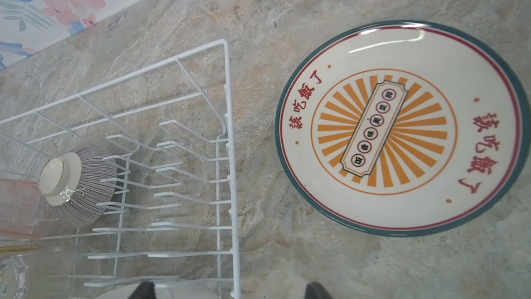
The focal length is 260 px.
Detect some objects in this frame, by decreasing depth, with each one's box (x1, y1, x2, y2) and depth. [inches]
1. striped bowl: [53, 147, 117, 227], 13.5 in
2. white bowl: [39, 147, 117, 227], 13.3 in

